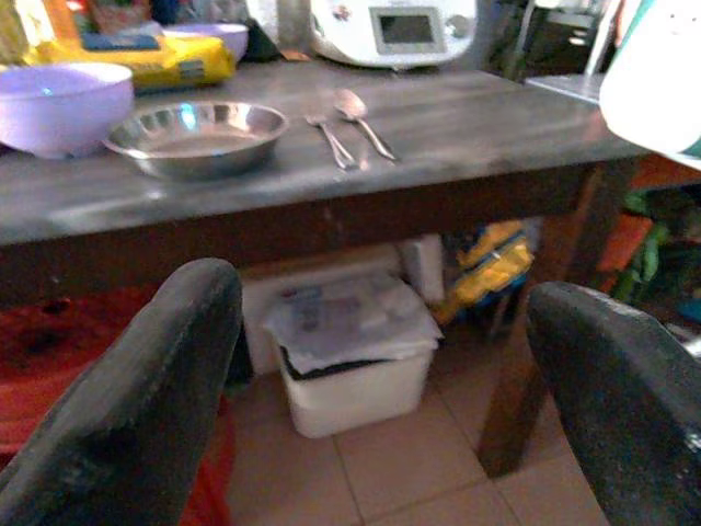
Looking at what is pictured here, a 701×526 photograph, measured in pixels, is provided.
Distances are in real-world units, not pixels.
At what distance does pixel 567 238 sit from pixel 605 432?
53.0cm

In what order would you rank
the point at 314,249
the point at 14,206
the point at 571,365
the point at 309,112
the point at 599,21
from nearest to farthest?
the point at 571,365 < the point at 14,206 < the point at 314,249 < the point at 309,112 < the point at 599,21

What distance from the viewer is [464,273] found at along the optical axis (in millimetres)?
966

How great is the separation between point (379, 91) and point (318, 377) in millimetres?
521

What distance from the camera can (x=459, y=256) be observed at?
971 mm

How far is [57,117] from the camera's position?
0.37 m

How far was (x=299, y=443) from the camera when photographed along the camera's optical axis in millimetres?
937

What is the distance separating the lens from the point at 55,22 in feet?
2.08

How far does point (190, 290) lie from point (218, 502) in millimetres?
833

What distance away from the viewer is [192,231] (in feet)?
1.16

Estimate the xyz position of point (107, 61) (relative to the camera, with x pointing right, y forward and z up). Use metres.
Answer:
(-0.317, 0.565, 0.259)

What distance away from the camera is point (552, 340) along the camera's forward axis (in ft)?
0.30

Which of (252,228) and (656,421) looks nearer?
(656,421)

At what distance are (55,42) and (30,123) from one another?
0.914 ft

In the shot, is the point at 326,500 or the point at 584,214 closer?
the point at 584,214

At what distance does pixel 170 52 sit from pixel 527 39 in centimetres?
68.6

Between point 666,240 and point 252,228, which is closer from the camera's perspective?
point 252,228

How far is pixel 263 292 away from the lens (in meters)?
0.92

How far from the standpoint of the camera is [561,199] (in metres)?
0.50

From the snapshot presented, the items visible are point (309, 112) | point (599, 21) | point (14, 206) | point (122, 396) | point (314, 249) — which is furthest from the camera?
point (599, 21)

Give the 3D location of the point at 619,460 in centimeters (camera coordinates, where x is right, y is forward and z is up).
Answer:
(4.3, 7.0, -3.2)

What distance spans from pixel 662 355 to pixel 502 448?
0.86m

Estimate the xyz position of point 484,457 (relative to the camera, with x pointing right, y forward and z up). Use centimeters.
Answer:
(26.6, 89.0, -39.4)
